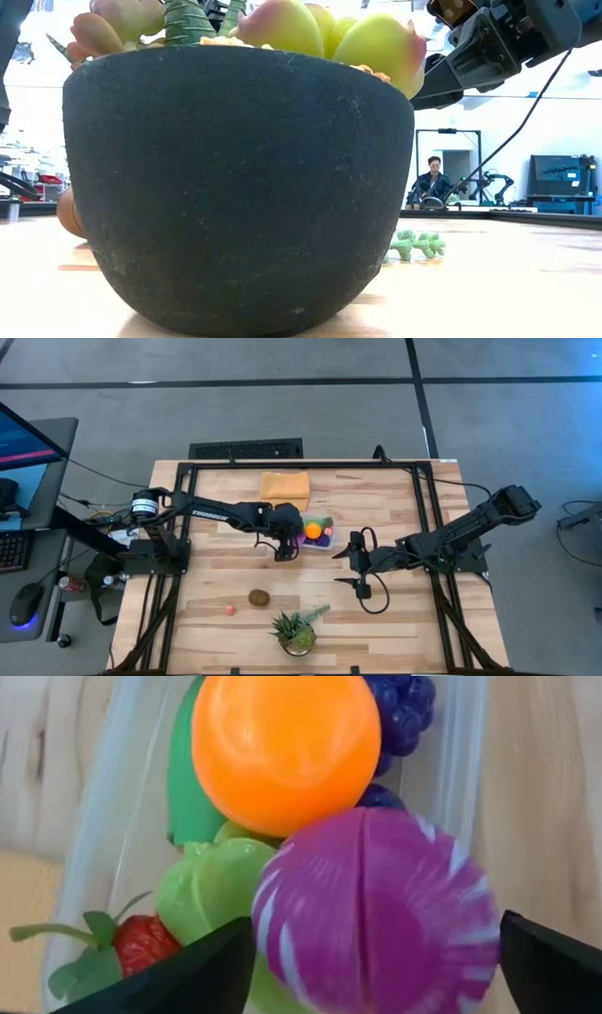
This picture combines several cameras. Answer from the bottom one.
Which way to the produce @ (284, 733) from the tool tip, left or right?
left
